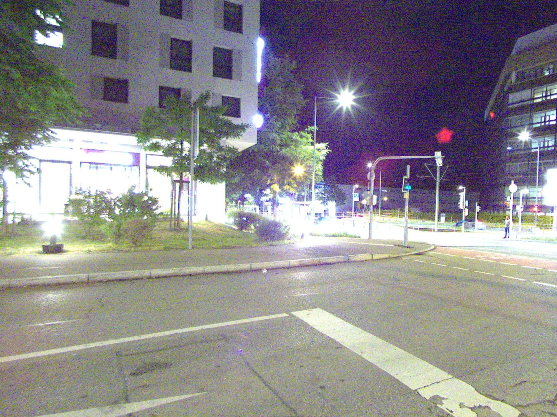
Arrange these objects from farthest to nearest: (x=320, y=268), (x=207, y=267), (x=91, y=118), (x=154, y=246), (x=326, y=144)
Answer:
(x=326, y=144) → (x=91, y=118) → (x=154, y=246) → (x=320, y=268) → (x=207, y=267)

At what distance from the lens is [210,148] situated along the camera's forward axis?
15.4 metres

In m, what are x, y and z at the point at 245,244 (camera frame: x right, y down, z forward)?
(-1.00, 1.06, 10.46)

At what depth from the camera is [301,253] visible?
945 cm

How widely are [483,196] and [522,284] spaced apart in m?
83.0

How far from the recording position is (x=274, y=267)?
8.10 m

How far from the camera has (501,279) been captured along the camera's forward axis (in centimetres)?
725

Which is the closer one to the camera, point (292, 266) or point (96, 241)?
point (292, 266)

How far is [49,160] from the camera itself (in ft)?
60.4

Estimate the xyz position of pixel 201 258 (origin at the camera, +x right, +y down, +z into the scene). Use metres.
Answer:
(-1.82, 1.13, 8.24)

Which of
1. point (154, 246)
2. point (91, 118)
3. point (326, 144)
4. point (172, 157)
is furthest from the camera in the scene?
point (326, 144)

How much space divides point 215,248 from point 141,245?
6.32ft

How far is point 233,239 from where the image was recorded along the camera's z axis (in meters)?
11.5

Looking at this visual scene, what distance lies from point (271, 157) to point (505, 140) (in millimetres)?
47946

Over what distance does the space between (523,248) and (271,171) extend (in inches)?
785

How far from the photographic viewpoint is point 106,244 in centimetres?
915

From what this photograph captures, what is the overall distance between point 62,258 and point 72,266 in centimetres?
76

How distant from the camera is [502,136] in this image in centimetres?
5985

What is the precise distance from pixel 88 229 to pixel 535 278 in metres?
13.4

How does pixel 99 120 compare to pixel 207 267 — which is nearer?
pixel 207 267

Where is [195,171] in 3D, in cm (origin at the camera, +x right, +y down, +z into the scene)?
(-326, -141, 1371)

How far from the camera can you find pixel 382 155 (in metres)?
22.3

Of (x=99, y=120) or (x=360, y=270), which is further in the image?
(x=99, y=120)
